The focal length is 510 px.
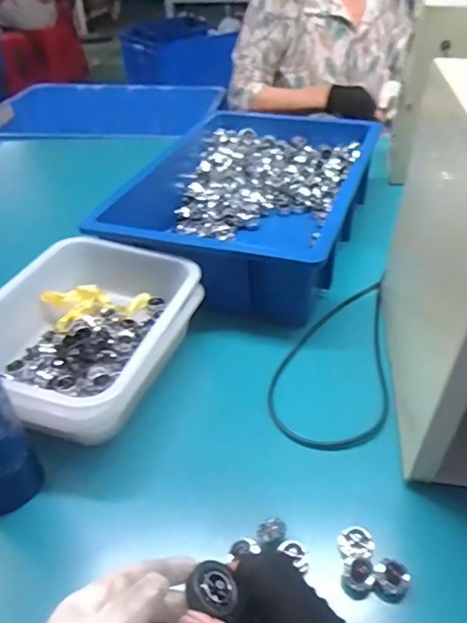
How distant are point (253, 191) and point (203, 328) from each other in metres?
0.37

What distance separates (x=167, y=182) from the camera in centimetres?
90.3

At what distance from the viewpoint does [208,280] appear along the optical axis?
601 mm

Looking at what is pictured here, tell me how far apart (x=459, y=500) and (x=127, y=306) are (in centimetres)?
42.2

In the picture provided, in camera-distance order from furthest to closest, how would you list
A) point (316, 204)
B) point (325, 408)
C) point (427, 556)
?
1. point (316, 204)
2. point (325, 408)
3. point (427, 556)

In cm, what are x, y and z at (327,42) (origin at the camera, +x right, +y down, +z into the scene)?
(24.5, -69.6, 134.4)

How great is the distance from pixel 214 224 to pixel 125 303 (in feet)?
0.89

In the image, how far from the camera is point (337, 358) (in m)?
0.59

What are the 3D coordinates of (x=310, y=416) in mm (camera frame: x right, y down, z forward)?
(81, 110, 522)

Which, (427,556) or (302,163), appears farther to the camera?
(302,163)

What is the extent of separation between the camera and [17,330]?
57.9cm

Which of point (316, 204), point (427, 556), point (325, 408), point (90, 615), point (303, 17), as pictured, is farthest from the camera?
point (303, 17)

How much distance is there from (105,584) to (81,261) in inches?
14.94

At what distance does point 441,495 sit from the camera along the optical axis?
0.43 meters

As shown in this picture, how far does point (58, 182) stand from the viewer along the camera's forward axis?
4.715 feet

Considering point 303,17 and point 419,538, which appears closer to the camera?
point 419,538

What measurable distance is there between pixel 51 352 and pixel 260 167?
1.782ft

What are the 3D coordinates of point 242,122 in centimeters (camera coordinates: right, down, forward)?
(1.8, -37.2, 102.2)

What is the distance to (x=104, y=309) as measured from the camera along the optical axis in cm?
61.6

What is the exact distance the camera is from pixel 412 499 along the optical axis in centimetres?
43.7

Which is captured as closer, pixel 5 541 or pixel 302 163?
pixel 5 541

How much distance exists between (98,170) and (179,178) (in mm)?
691

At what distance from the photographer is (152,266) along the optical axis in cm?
66.7
